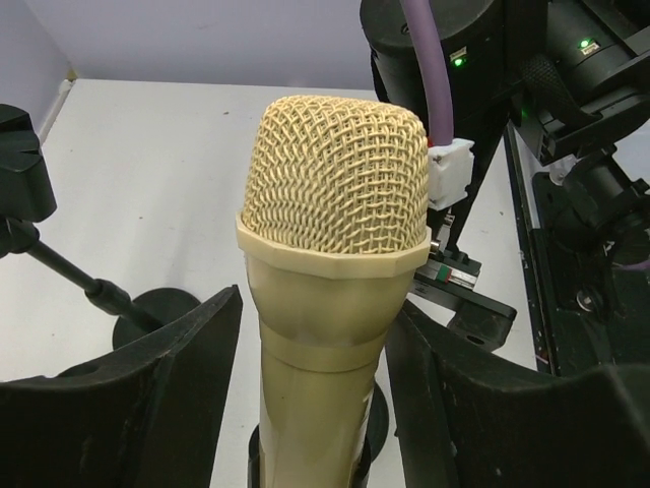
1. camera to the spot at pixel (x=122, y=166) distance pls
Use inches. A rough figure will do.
roughly 23 in
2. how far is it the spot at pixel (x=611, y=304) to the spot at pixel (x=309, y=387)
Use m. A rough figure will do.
roughly 0.50 m
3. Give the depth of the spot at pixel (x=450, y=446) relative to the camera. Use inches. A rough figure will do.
roughly 3 in
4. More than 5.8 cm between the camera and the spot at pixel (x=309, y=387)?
yes
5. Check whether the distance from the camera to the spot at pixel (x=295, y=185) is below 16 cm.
yes
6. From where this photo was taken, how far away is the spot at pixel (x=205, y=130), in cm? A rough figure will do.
roughly 61 cm
